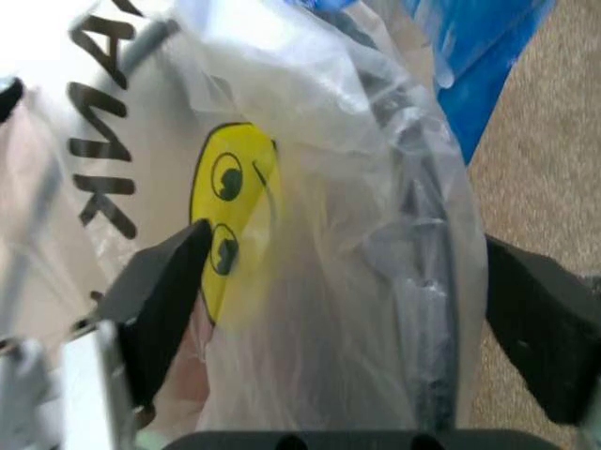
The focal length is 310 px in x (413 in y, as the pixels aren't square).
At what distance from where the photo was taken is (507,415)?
26.3 cm

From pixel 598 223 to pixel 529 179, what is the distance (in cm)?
5.9

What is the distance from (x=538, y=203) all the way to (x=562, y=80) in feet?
0.343

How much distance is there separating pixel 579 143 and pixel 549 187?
0.135 ft

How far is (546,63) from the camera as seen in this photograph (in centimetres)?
31.6

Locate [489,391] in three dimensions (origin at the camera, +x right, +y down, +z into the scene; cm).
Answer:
(17.4, 11.1, 27.3)

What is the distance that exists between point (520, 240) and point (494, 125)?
100 millimetres

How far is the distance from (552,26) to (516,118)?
86 mm

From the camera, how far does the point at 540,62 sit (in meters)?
0.319

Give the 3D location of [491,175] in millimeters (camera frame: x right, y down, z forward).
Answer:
(204, -41, 316)

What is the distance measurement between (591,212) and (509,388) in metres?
0.139

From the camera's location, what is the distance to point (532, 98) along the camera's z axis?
0.315 meters

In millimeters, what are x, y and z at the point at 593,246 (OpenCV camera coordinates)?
(256, 12, 261)

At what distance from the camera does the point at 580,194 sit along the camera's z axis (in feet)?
0.901

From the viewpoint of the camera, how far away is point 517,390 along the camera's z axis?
0.868 ft

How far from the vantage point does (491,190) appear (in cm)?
31.3

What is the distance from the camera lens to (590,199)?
0.889 ft

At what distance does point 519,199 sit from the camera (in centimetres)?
29.8
